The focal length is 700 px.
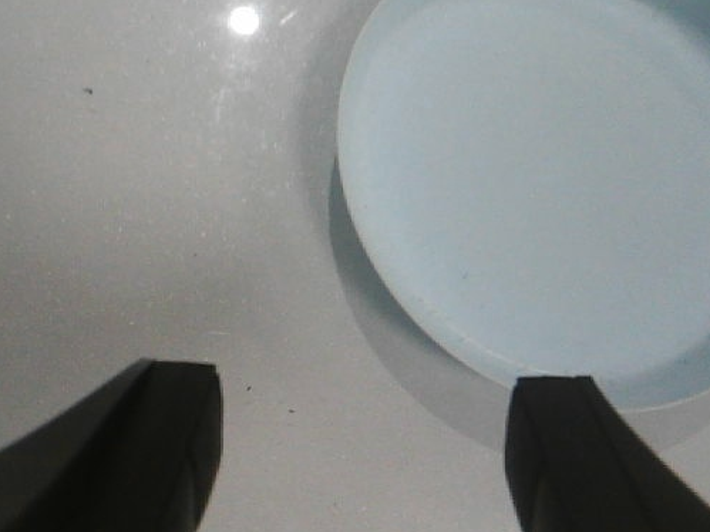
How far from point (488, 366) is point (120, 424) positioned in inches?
6.84

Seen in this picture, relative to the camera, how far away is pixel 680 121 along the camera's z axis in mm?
284

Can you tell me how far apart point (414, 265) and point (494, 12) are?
0.11 m

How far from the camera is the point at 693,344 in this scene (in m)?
0.26

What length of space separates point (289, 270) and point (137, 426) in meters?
0.15

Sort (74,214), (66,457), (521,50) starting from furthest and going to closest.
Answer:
(521,50) > (74,214) > (66,457)

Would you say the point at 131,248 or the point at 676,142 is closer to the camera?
the point at 131,248

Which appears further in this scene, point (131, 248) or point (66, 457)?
point (131, 248)

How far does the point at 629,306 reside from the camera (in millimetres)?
262

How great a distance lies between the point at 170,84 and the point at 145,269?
6.9 cm

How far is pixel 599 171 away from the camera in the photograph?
0.27 m

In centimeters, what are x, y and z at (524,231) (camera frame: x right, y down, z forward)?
(6.4, -1.3, 26.3)

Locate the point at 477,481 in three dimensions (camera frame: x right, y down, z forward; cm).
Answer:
(4.2, 7.4, 24.0)

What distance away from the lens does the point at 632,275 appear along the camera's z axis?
265mm

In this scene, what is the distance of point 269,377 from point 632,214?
153mm

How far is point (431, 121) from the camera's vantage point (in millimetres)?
268

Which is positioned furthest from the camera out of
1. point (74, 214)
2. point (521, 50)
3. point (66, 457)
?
point (521, 50)

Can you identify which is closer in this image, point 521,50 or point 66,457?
point 66,457

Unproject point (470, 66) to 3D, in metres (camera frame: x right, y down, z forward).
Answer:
(0.046, -0.079, 0.275)

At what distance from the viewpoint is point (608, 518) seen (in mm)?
78

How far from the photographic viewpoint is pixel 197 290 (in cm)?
24.1

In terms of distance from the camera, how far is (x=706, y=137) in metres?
0.28

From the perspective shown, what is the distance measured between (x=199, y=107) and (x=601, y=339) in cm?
17.0
